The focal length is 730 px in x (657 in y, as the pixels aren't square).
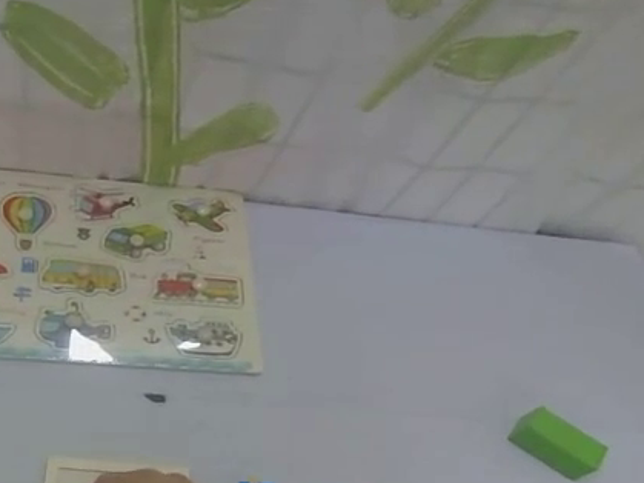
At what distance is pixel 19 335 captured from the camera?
0.546 meters

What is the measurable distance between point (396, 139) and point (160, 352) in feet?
0.957

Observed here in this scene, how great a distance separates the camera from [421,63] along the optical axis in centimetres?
63.7

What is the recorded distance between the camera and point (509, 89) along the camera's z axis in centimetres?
67.4

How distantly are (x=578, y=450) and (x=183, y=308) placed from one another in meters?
0.338

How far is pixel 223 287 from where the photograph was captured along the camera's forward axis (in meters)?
0.656

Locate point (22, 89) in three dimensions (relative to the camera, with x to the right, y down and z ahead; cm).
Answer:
(-23.9, -14.2, 57.8)

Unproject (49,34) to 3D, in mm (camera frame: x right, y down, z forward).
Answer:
(-199, -173, 538)

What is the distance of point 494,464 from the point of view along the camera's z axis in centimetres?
64.1

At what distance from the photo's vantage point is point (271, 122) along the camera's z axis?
2.145 feet

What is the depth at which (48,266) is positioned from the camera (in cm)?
60.0

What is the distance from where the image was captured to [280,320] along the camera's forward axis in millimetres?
655

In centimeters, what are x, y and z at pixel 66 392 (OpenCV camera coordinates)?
(-19.2, 12.6, 53.0)

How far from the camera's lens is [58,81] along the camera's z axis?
0.579m
